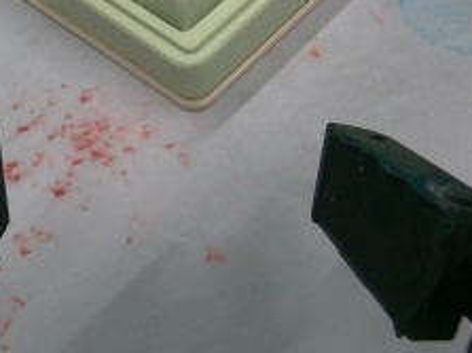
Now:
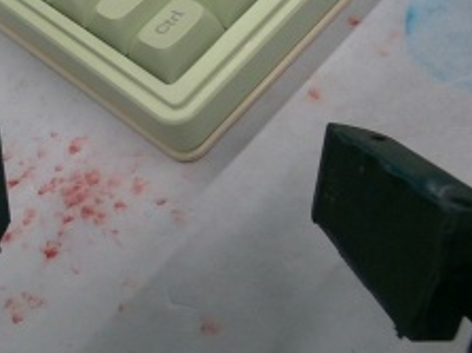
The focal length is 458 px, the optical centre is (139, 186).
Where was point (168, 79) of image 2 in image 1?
[182, 26]
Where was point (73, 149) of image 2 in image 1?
[83, 98]
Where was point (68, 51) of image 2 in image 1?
[86, 2]
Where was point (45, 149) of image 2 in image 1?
[56, 98]
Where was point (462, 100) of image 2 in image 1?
[450, 60]
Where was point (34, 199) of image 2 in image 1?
[44, 144]
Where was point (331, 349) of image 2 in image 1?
[330, 274]
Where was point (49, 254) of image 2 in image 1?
[58, 193]
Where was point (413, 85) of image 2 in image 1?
[406, 47]
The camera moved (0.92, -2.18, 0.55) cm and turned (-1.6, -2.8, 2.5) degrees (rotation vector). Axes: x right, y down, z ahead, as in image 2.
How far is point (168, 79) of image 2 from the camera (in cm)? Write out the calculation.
Match in image 1: (182, 26)
Lens distortion: small
With the camera's turn undone = (182, 26) rotated by (1.6, 2.8, -2.5) degrees = (198, 8)
Shift in y = 8 - 79 = -71 px
Pixels from centre = 8 - 186 = -178 px
Depth = (focal length · move down - pixels from centre · move ahead) / shift = (458 · (-2.18) - (-178) · 0.55) / (-71) = (-998.44 - (-97.9)) / (-71) = -900.54 / (-71) = 12.7 cm
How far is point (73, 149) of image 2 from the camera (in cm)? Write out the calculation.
Match in image 1: (83, 98)
Lens distortion: small
With the camera's turn undone = (83, 98) rotated by (1.6, 2.8, -2.5) degrees = (101, 87)
Shift in y = 87 - 149 = -62 px
Pixels from centre = 87 - 186 = -99 px
Depth = (focal length · move down - pixels from centre · move ahead) / shift = (458 · (-2.18) - (-99) · 0.55) / (-62) = (-998.44 - (-54.45)) / (-62) = -943.99 / (-62) = 15.2 cm
